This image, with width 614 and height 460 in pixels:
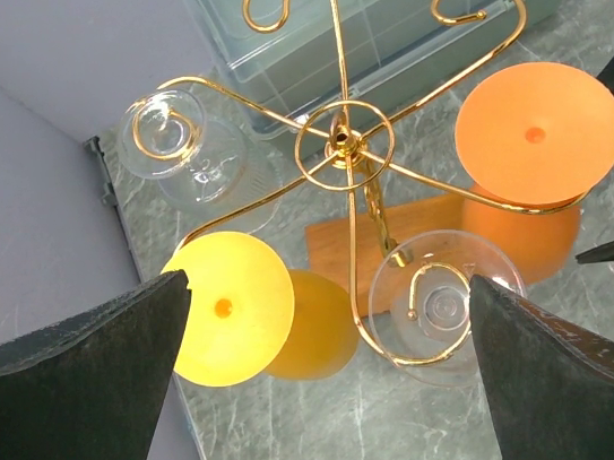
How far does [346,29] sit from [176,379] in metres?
0.450

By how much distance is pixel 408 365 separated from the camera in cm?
21.4

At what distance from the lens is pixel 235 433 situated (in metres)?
0.573

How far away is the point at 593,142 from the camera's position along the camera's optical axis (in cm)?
21.4

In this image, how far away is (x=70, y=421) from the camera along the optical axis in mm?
91

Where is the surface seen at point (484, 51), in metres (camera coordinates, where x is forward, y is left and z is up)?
(0.599, -0.225, 0.226)

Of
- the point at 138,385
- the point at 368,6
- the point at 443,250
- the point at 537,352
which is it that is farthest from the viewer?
the point at 368,6

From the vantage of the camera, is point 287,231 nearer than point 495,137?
No

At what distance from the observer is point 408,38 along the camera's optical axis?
1.660ft

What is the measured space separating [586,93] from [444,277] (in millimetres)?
112

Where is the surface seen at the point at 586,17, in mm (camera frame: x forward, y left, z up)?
(586, -354, 270)

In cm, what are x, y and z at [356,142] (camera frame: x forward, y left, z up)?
(27.5, -2.9, 4.9)

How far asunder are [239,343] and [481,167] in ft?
0.466

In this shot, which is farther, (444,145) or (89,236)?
(89,236)

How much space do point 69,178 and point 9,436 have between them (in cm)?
68.7

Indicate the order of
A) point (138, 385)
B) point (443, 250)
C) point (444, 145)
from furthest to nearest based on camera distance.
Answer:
point (444, 145) > point (443, 250) > point (138, 385)

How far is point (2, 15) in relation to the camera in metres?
0.572

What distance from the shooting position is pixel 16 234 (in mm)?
537

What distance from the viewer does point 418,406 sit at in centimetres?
52.1

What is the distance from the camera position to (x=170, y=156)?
0.915 feet

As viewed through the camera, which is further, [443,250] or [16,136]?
[16,136]

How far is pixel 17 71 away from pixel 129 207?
0.215m

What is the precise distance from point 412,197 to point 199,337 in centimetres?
40.0
